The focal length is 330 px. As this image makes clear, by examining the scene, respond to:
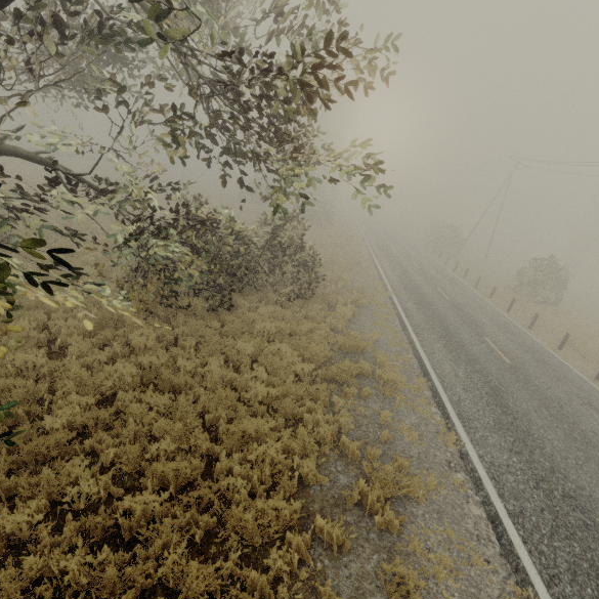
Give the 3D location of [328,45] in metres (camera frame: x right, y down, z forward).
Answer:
(0.31, -2.67, 3.53)

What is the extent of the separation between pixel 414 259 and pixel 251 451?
2691 centimetres

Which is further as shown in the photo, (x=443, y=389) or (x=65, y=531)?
(x=443, y=389)

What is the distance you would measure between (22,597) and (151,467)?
2.03 metres

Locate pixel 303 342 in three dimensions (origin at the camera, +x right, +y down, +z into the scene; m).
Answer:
(0.14, 1.33, 9.95)

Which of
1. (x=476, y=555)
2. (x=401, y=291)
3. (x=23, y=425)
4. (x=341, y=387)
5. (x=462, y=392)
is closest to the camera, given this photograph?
(x=476, y=555)

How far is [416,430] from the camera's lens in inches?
310

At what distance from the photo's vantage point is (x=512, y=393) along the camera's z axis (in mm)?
10121

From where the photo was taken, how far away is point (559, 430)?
8730 millimetres

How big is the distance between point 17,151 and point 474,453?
11.5 m

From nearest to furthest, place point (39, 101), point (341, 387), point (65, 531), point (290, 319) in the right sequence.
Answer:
point (65, 531)
point (341, 387)
point (290, 319)
point (39, 101)

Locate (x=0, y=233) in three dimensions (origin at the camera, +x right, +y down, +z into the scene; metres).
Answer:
(-10.49, -2.27, 11.86)

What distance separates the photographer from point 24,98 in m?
4.90

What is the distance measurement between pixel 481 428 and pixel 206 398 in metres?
6.88

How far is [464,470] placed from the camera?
693 cm

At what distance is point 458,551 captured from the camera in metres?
5.22

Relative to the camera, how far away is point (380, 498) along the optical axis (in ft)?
18.5

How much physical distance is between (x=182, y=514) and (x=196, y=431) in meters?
1.40

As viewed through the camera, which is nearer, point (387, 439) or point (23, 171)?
point (387, 439)

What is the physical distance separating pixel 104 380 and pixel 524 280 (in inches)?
1072

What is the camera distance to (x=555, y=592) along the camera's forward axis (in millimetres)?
4761

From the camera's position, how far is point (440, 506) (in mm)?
5975
